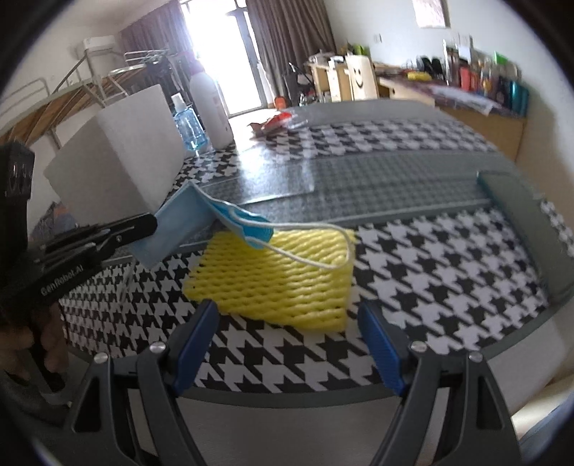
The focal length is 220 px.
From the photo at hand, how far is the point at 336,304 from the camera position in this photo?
123 mm

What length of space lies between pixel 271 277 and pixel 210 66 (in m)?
4.063

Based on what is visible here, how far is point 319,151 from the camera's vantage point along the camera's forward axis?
264 mm

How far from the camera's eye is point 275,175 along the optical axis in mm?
245

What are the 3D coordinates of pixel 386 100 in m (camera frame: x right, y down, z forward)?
(0.235, -0.339, 0.400)

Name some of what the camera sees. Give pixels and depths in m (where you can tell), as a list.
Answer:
- mask (201,219): 0.180 m
- net (273,276)
- dark phone (527,229)

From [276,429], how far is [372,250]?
13.3cm

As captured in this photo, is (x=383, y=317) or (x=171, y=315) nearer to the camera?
(x=383, y=317)

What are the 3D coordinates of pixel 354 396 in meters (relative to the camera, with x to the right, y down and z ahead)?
(0.035, 0.081, 0.092)

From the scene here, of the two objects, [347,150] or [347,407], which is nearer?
[347,407]

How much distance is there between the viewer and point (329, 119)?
34.4cm

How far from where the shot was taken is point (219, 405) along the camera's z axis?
0.329 ft

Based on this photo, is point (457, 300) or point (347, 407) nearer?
point (347, 407)

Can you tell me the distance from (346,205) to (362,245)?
47 mm

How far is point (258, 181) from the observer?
244 millimetres

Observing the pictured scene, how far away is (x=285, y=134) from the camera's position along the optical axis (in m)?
0.328

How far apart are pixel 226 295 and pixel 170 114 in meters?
0.342

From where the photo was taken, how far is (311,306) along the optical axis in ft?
0.407
